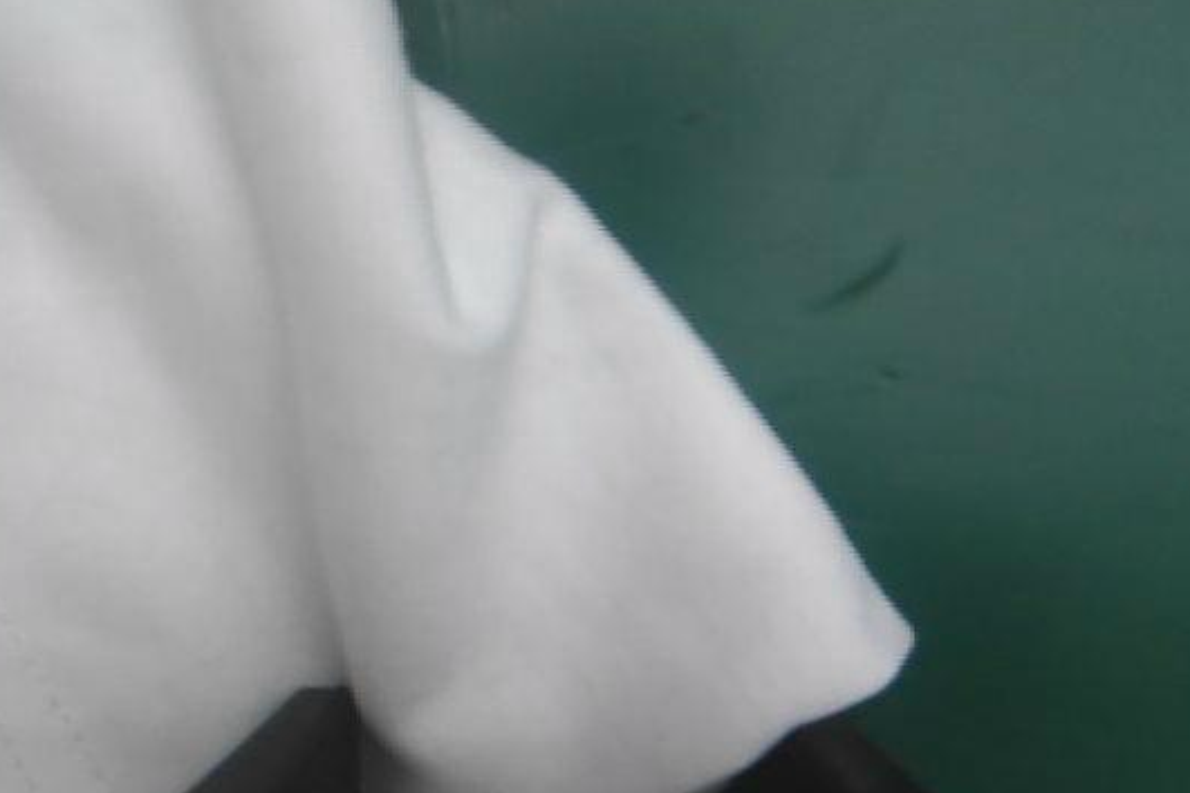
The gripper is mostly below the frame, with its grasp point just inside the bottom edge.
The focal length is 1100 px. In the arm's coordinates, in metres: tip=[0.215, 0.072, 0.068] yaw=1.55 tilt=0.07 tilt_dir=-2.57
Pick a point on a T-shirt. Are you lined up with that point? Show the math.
T-shirt: at (166, 390)
Going straight down, the gripper lands at: (554, 765)
Offset right in the picture ≈ -0.039 m
Offset up in the picture ≈ 0.042 m
Picture right, in the arm's axes = (cos(yaw), sin(yaw)) = (cos(1.55), sin(1.55)) = (0.021, 1.000)
Picture up, in the arm's axes = (-sin(yaw), cos(yaw)) = (-1.000, 0.021)
Move = offset right * picture right + offset up * picture up = -0.039 * (0.021, 1.000) + 0.042 * (-1.000, 0.021) = (-0.043, -0.038) m
New position = tip + move = (0.215, 0.072) + (-0.043, -0.038) = (0.172, 0.034) m
Length of the move = sqrt((-0.043)^2 + (-0.038)^2) = 0.057 m
Lined up (within 0.02 m)? 0.057 >= 0.02, so no
